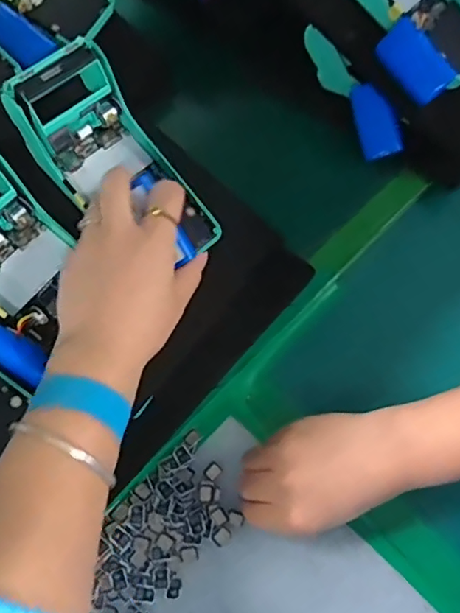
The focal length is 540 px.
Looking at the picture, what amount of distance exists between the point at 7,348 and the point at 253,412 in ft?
0.685

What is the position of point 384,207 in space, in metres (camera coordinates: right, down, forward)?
(0.143, -0.091, 0.511)

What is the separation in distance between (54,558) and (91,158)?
0.988 feet

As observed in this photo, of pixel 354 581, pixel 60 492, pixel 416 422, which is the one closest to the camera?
pixel 60 492

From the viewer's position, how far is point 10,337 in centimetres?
36.2

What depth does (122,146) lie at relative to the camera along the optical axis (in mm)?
438

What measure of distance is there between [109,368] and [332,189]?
1.317 feet

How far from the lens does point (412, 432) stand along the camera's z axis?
338 millimetres

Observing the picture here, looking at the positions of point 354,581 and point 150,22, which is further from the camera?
point 150,22

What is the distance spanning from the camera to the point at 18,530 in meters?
0.237

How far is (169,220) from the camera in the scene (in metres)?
0.345

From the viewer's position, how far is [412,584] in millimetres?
386

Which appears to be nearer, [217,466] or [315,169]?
[217,466]

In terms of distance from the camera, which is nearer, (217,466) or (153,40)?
(217,466)

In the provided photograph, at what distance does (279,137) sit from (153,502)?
43.8 cm

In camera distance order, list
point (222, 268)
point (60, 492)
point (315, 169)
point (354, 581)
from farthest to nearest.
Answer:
point (315, 169) > point (222, 268) > point (354, 581) > point (60, 492)

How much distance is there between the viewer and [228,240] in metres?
0.477

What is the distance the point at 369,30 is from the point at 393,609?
0.486 meters

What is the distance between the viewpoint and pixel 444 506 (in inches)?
15.86

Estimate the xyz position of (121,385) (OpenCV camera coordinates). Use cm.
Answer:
(-6.8, 5.0, 33.4)

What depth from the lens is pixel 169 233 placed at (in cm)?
34.6

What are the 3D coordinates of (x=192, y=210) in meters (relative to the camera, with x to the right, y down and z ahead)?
(-0.030, -0.075, 0.432)

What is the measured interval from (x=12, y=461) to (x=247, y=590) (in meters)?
0.221
